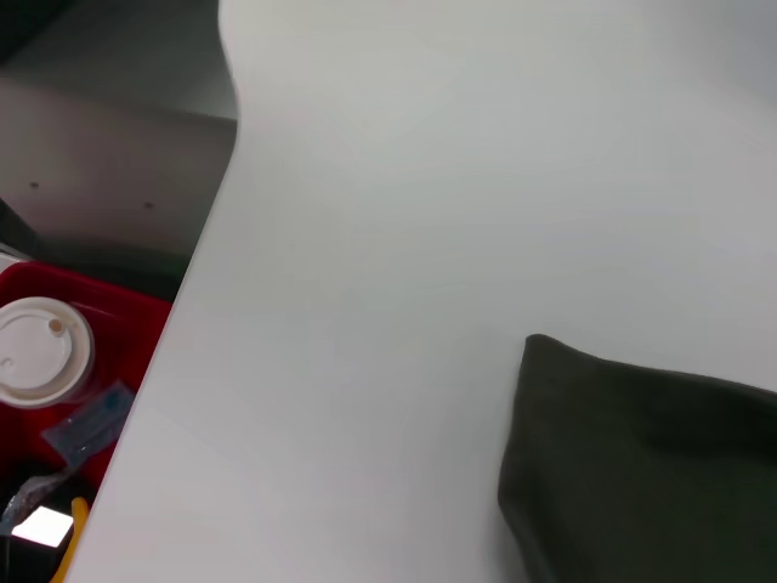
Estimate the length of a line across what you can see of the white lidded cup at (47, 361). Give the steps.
Physical size ≈ 8.3 cm
Edges: (47, 298), (47, 406)
Size in pixels = 406 - 298 = 108 px
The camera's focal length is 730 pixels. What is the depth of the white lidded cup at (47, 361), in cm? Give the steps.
Distance from the camera = focal length × physical size / size in pixels = 730 × 8.3 / 108 = 56.1 cm
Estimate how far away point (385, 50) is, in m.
0.265
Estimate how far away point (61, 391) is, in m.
0.562
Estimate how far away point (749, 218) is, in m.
0.261
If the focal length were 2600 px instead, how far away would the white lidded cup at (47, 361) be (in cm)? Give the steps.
Distance from the camera = focal length × physical size / size in pixels = 2600 × 8.3 / 108 = 199.8 cm
